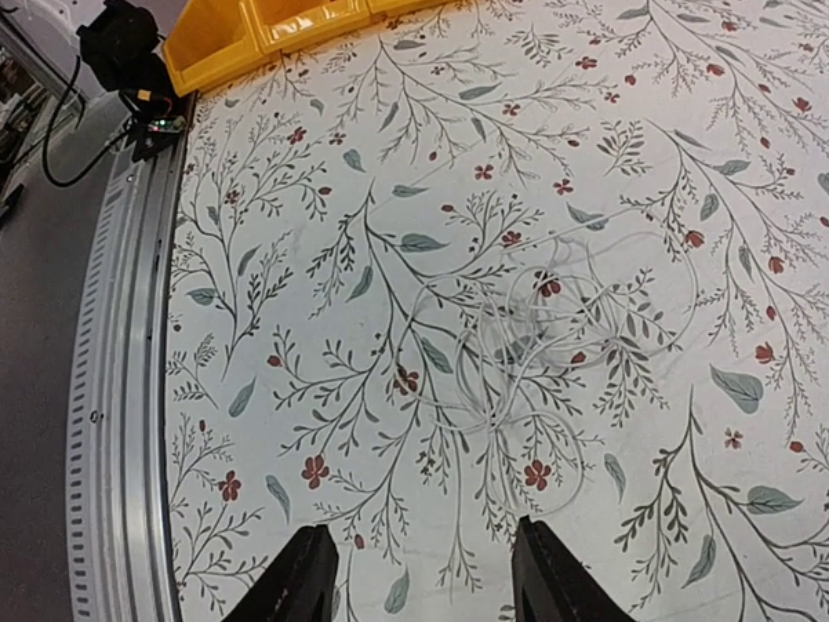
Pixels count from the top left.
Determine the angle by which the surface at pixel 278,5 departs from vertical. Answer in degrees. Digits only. 4
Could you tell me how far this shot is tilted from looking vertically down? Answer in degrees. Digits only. 30
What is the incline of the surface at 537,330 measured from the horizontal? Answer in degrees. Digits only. 1
